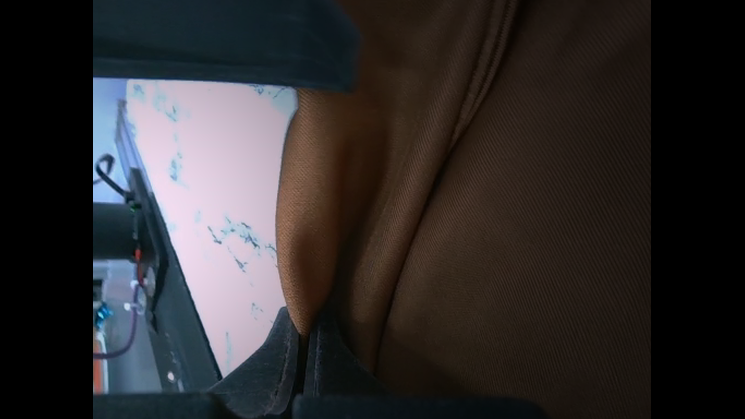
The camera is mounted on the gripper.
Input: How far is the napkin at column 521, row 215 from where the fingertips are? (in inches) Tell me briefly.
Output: 3.1 inches away.
